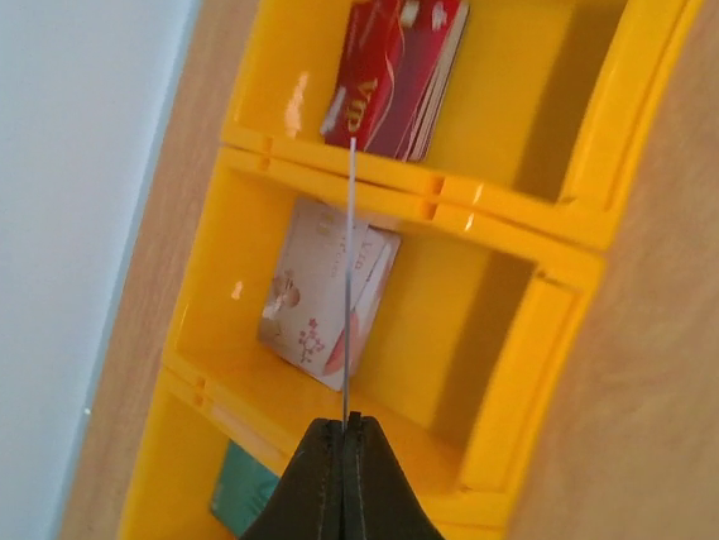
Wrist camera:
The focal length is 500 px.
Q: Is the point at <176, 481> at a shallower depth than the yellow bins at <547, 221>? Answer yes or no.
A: no
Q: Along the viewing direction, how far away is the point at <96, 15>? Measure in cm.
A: 35.8 cm
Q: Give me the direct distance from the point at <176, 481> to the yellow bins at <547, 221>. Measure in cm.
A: 24.5 cm
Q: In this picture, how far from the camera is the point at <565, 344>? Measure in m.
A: 0.198 m
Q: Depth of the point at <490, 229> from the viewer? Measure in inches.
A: 7.0 in
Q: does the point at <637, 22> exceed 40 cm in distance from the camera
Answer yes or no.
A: no
